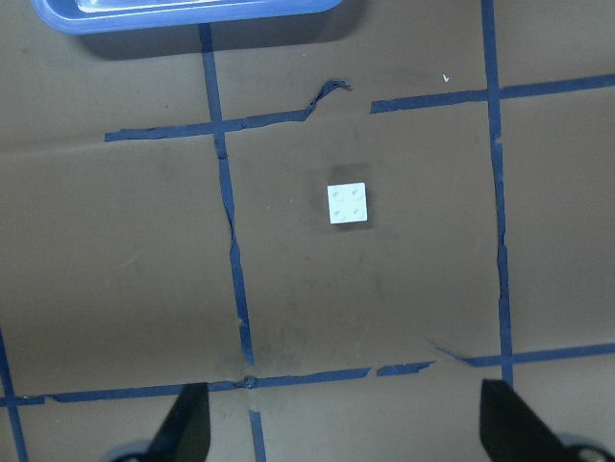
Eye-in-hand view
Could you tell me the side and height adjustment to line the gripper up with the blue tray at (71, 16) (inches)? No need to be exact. Just 8 inches left and 8 inches up.
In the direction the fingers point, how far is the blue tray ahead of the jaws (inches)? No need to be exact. Around 9 inches to go.
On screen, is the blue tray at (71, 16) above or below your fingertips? The blue tray at (71, 16) appears above the fingertips in the photo.
